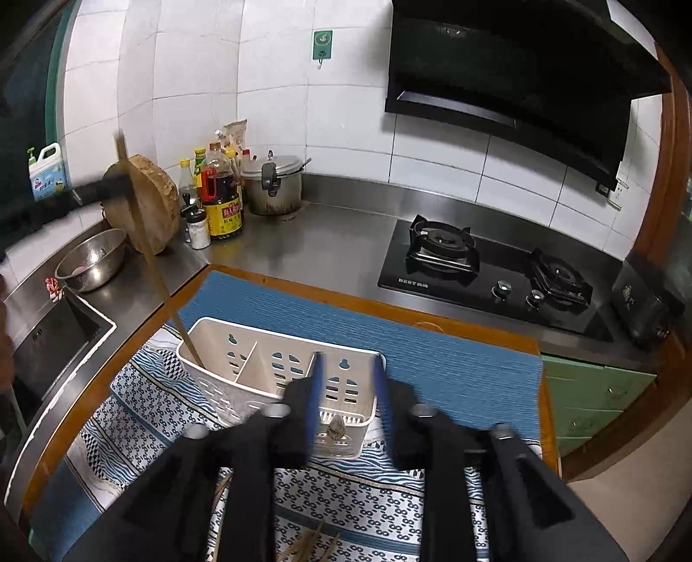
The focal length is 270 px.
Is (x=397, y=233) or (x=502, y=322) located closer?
(x=502, y=322)

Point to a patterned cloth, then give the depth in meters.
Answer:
[143, 415], 0.277 meters

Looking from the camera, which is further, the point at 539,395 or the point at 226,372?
the point at 539,395

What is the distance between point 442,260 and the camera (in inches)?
26.91

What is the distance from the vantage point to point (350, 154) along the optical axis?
88.0 centimetres

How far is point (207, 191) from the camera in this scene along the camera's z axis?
0.65 meters

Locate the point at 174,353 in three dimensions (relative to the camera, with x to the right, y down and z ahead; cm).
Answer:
(-28.7, 10.0, 37.3)

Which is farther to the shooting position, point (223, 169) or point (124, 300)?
point (223, 169)

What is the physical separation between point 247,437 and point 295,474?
0.25m

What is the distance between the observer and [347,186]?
935 millimetres

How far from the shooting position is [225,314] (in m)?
0.46

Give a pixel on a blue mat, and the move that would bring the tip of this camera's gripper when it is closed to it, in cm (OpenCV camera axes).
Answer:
(454, 368), offset (17.0, 7.9, 25.0)

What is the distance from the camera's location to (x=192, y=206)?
2.096 feet

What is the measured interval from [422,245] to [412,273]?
0.357 feet

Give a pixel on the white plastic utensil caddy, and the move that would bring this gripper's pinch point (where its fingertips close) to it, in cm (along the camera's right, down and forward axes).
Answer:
[277,368], offset (-7.5, 4.4, 14.7)

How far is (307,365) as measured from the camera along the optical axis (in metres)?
0.26

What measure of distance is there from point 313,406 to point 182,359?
0.18 metres

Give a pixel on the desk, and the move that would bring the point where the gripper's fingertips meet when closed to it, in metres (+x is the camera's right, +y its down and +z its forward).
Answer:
[329,242], offset (-0.046, -0.185, 0.626)

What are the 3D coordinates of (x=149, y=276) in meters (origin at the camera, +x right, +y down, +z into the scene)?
(-0.523, -0.048, 0.573)

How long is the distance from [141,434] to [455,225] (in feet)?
3.43

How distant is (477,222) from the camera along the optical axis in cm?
86.1
